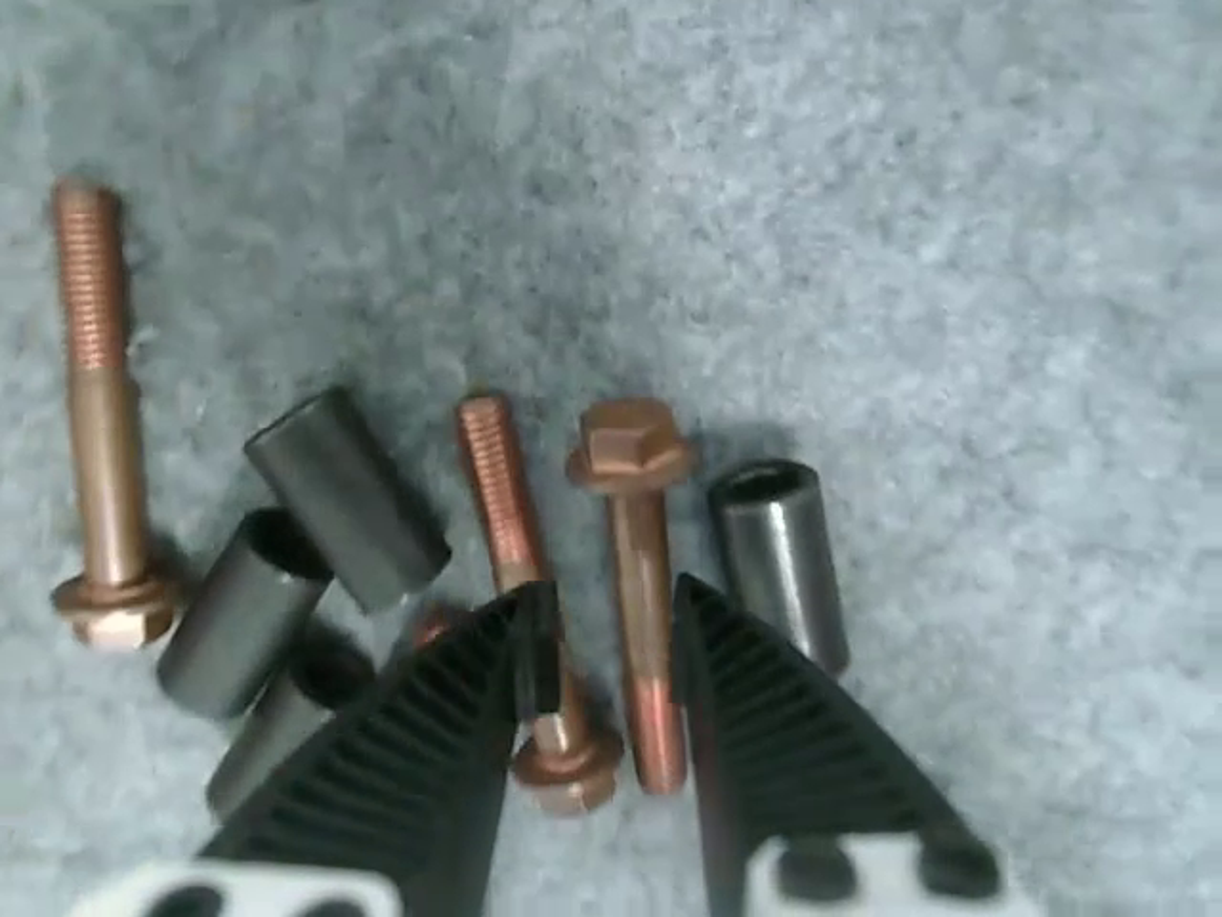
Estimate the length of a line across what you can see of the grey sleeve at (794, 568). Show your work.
Physical size ≈ 1.6 cm
Endpoints: (729, 580), (832, 562)
Size in the image = √((832 - 729)² + (580 - 562)²) = 105 px
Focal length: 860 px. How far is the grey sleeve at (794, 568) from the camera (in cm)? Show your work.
Distance = focal length × physical size / size in the image = 860 × 1.6 / 105 = 13.1 cm
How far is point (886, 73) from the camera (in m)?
0.126
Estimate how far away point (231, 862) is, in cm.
7.8
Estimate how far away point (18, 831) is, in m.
0.181
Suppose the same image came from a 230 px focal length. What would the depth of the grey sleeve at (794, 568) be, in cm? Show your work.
Distance = focal length × physical size / size in the image = 230 × 1.6 / 105 = 3.5 cm
